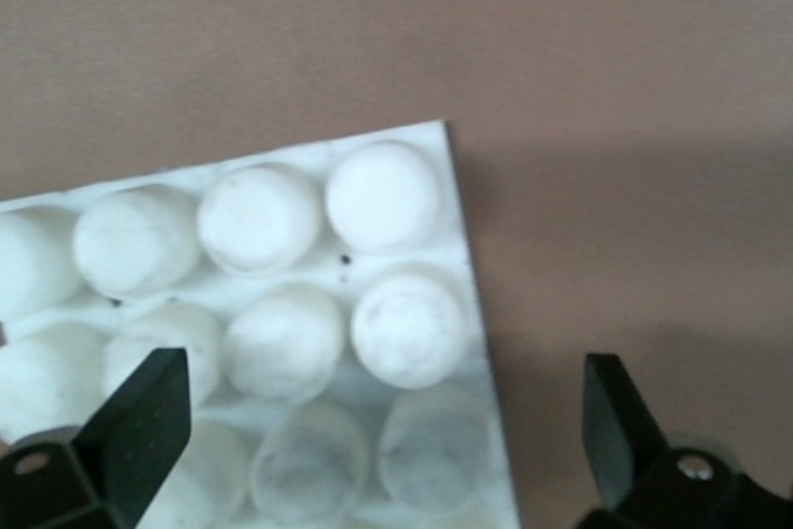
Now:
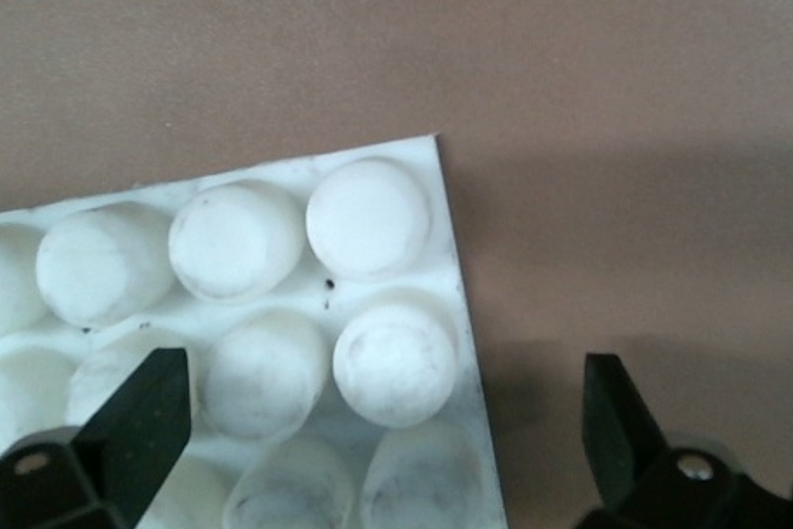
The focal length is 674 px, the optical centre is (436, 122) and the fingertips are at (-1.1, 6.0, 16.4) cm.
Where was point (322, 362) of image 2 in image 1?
[341, 330]
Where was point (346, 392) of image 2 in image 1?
[364, 357]
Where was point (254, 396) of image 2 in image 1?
[278, 361]
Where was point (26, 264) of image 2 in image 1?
[64, 242]
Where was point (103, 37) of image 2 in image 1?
[130, 30]
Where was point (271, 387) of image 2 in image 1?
[294, 353]
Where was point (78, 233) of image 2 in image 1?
[114, 211]
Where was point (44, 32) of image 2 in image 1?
[73, 25]
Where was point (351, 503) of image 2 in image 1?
[369, 459]
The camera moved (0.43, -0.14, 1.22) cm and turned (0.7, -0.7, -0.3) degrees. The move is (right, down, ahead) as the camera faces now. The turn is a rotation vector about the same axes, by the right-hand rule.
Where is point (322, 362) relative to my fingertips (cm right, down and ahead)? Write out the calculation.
Match in image 1: (341, 330)
Lens distortion: small
Without the rotation = (341, 330) rotated by (-0.7, 0.7, 0.3) degrees = (348, 338)
Disparity in x = 348 - 322 = 26 px
Pixels from centre = 348 - 436 = -88 px
Depth = (focal length · move right - pixels from centre · move ahead) / disparity = (674 · 0.43 - (-88) · 1.22) / 26 = (289.82 - (-107.36)) / 26 = 397.18 / 26 = 15.3 cm
Right of the camera = (x - centre x) · depth / focal length = (322 - 436) · 15.3 / 674 = -2.6 cm
Down from the camera = (y - centre y) · depth / focal length = (362 - 122) · 15.3 / 674 = 5.4 cm
Offset = (right, down, depth) - fingertips = (-2.6, 5.4, 15.3) - (-1.1, 6.0, 16.4) = (-1.5, -0.6, -1.1) cm
If I closed now, would that point be between the fingertips? yes
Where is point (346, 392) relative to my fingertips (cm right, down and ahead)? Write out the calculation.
Match in image 1: (364, 357)
Lens distortion: small
Without the rotation = (364, 357) rotated by (-0.7, 0.7, 0.3) degrees = (371, 366)
Disparity in y = 366 - 392 = -26 px
Pixels from centre = 366 - 122 = 244 px
Depth = (focal length · move down - pixels from centre · move ahead) / disparity = (674 · (-0.14) - 244 · 1.22) / (-26) = (-94.36 - 297.68) / (-26) = -392.04 / (-26) = 15.1 cm
Right of the camera = (x - centre x) · depth / focal length = (346 - 436) · 15.1 / 674 = -2.0 cm
Down from the camera = (y - centre y) · depth / focal length = (392 - 122) · 15.1 / 674 = 6.0 cm
Offset = (right, down, depth) - fingertips = (-2.0, 6.0, 15.1) - (-1.1, 6.0, 16.4) = (-0.9, 0.0, -1.3) cm
If I closed now, would that point be between the fingertips? yes
